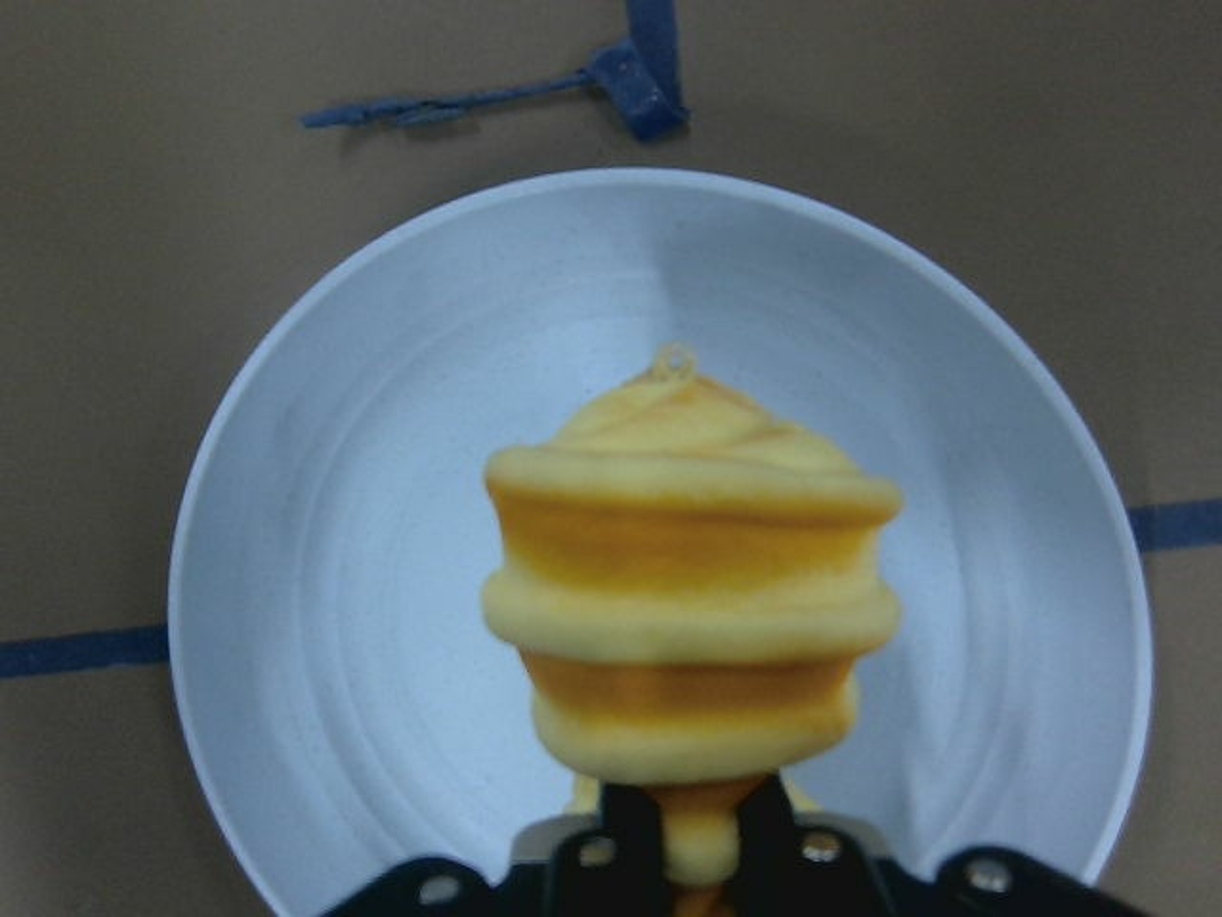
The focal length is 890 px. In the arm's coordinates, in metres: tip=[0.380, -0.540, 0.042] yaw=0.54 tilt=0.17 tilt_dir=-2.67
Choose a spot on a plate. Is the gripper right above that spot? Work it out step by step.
Plate: pixel (354, 705)
Going straight down, the gripper lands at: (699, 687)
Error right in the image: about -0.083 m
Error up in the image: about -0.006 m
Image right, in the arm's axes = (cos(yaw), sin(yaw)) = (cos(0.54), sin(0.54)) = (0.858, 0.514)
Image up, in the arm's axes = (-sin(yaw), cos(yaw)) = (-0.514, 0.858)
Move = error right * image right + error up * image up = -0.083 * (0.858, 0.514) + (-0.006) * (-0.514, 0.858) = (-0.068, -0.048) m
New position = tip + move = (0.380, -0.540) + (-0.068, -0.048) = (0.312, -0.588) m
Distance to move = sqrt((-0.068)^2 + (-0.048)^2) = 0.083 m
Lined up (within 0.02 m)? 0.083 >= 0.02, so no
